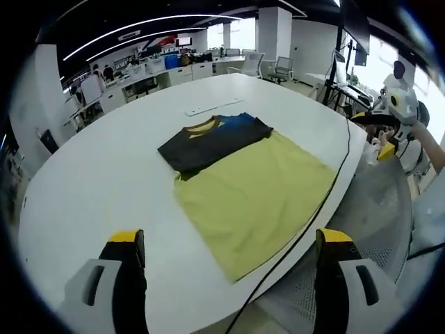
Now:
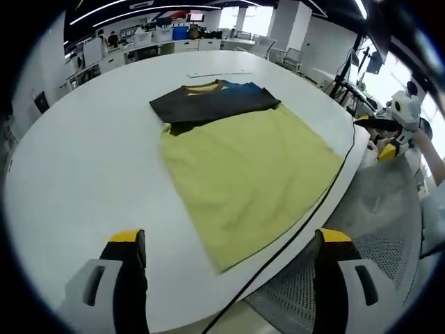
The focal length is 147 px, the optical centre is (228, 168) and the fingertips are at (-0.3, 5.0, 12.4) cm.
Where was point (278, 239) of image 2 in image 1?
[279, 252]
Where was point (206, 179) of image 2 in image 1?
[216, 216]
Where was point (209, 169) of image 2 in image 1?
[217, 207]
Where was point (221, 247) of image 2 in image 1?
[232, 263]
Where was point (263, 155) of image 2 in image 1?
[260, 187]
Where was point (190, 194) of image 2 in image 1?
[205, 229]
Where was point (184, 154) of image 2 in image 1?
[195, 197]
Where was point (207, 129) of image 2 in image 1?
[211, 170]
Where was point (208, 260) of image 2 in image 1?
[224, 274]
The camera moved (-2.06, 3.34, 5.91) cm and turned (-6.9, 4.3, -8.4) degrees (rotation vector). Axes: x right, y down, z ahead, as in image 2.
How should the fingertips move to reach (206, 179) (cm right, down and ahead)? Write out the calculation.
In image 1: (216, 216)
Lens distortion: small
Corrected for the turn = (216, 216) rotated by (6.9, -4.3, 8.4) degrees = (200, 195)
Disparity in y = 195 − 179 = 16 px
Pixels from centre = 195 − 168 = 27 px
Depth = (focal length × move down − pixels from centre × move ahead) / disparity = (147 × 3.34 − 27 × 5.91) / 16 = (490.98 − 159.57) / 16 = 331.41 / 16 = 20.7 cm
Right of the camera = (x − centre x) × depth / focal length = (206 − 228) × 20.7 / 147 = -3.1 cm
Down from the camera = (y − centre y) × depth / focal length = (179 − 168) × 20.7 / 147 = 1.5 cm
Offset = (right, down, depth) − fingertips = (-3.1, 1.5, 20.7) − (-0.3, 5.0, 12.4) = (-2.8, -3.5, 8.3) cm
Would closing now pinch that exact spot? no
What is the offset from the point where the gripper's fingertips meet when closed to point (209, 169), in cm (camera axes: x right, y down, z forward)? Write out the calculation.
In image 1: (217, 207)
Lens distortion: too large to triangulate
Depth ≈ 22.4 cm
Right of the camera = (x − centre x) × depth / focal length = (209 − 228) × 22.4 / 147 = -2.9 cm
Down from the camera = (y − centre y) × depth / focal length = (169 − 168) × 22.4 / 147 = 0.2 cm
Offset = (right, down, depth) − fingertips = (-2.9, 0.2, 22.4) − (-0.3, 5.0, 12.4) = (-2.6, -4.8, 10.0) cm
Would closing now pinch that exact spot? no
